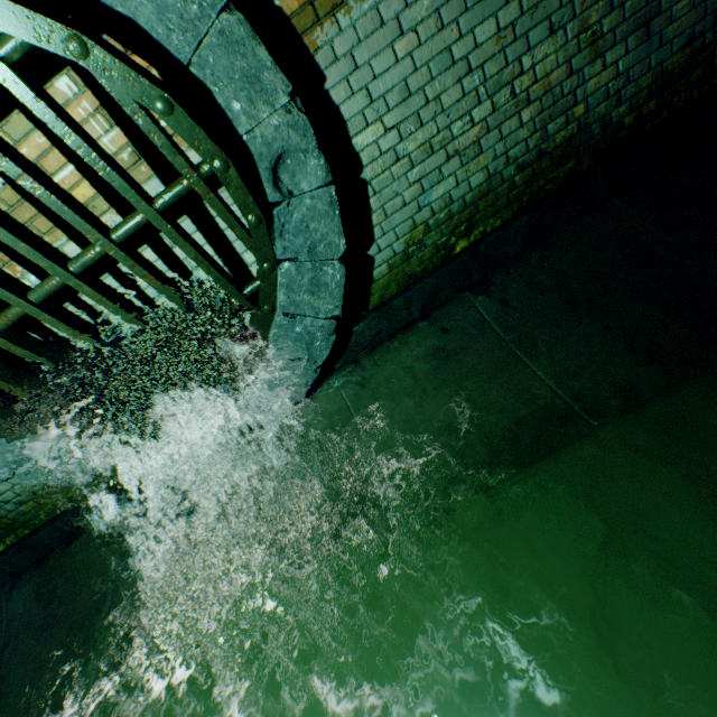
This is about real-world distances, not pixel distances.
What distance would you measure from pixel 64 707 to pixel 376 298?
3694 millimetres

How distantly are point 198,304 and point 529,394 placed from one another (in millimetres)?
2287

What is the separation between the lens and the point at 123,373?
257cm

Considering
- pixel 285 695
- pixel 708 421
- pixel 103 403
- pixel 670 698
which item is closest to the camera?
pixel 670 698

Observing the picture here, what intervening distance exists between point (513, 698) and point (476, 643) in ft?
0.74

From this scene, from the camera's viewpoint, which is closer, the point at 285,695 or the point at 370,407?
the point at 285,695

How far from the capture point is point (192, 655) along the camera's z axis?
2.31 metres

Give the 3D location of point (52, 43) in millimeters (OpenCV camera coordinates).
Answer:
(-1170, -1204, 1369)

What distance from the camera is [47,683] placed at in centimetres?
273

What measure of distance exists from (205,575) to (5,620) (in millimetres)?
2331

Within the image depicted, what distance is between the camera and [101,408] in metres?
2.80

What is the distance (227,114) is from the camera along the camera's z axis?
6.07 feet

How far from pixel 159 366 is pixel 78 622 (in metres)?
2.26

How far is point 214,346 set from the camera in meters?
2.82

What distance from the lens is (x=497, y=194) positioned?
106 inches

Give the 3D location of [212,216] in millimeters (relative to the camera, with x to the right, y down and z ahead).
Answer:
(-953, -923, 2336)

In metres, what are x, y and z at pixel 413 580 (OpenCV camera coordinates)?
(0.31, 1.26, 2.03)

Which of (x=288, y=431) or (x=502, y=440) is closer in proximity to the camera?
(x=502, y=440)

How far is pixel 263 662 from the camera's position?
2146 mm

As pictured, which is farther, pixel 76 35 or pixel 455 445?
pixel 455 445

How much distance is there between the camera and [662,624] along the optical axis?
1435 mm

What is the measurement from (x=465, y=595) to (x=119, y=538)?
117 inches

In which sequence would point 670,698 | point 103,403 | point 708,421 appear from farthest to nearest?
point 103,403, point 708,421, point 670,698
